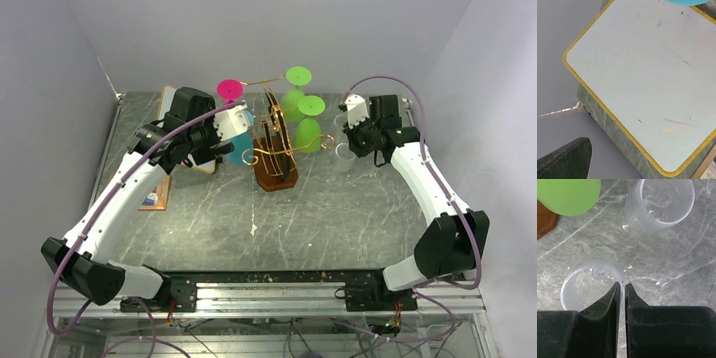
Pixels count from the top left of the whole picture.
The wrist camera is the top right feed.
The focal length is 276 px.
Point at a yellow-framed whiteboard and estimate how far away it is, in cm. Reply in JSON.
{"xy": [669, 74], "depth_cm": 40.6}
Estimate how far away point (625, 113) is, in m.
0.413
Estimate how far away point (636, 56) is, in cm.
43.4
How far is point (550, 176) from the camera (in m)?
0.097
